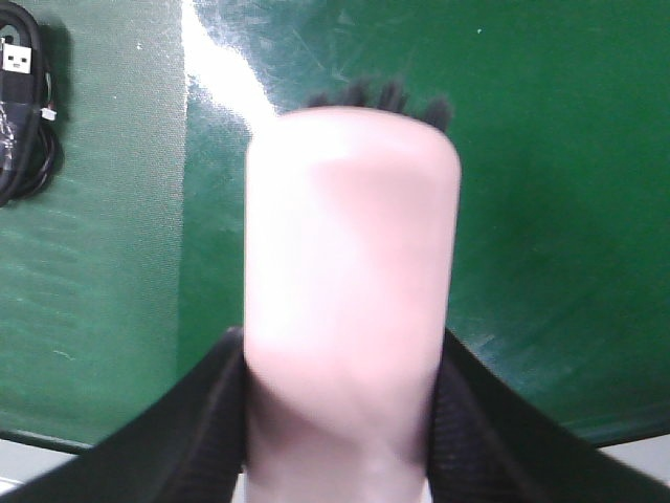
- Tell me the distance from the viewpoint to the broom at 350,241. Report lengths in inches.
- around 3.6 inches
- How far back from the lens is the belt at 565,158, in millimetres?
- around 245 millimetres
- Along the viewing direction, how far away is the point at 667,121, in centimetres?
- around 23.5 centimetres
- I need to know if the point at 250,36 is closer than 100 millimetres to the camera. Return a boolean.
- false
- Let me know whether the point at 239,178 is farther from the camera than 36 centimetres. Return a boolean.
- false
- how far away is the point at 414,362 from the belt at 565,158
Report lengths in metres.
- around 0.184 metres
